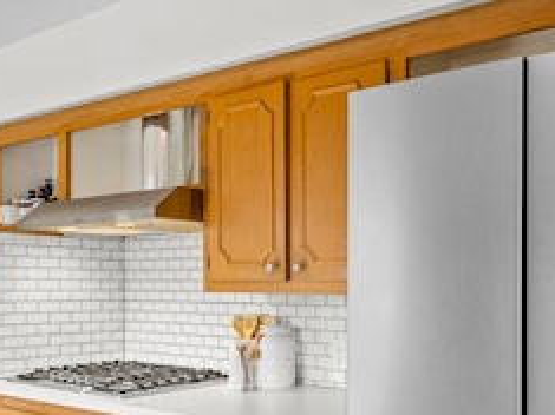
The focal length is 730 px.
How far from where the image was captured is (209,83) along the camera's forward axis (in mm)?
2955

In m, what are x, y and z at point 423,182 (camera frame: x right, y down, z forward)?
(0.35, -0.06, 1.72)

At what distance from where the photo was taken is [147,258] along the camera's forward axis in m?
3.84

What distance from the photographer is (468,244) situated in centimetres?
160

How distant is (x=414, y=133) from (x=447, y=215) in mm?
227

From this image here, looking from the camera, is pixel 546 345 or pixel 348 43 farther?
pixel 348 43

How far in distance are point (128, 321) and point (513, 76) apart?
9.32 ft

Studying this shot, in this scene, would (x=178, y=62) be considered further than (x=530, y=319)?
Yes

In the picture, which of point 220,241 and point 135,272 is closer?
point 220,241

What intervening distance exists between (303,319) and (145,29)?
1.34 metres

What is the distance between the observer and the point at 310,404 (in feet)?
8.30

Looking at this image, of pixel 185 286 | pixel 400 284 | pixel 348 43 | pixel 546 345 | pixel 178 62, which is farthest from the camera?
pixel 185 286

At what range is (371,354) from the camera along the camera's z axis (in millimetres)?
1780

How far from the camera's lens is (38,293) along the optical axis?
12.0ft

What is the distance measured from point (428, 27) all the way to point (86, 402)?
1.80 meters

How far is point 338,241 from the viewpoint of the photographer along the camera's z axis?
240 cm

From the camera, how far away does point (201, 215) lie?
9.64ft

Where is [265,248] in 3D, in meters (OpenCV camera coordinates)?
(-0.03, 0.15, 2.64)

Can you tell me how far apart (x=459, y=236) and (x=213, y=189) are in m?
1.43

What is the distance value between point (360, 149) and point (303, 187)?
700 millimetres

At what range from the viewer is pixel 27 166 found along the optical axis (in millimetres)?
3968

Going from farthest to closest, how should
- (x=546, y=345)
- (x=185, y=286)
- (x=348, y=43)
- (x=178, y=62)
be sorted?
(x=185, y=286) → (x=178, y=62) → (x=348, y=43) → (x=546, y=345)

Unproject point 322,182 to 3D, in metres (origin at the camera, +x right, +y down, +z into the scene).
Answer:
(0.16, -0.08, 2.49)
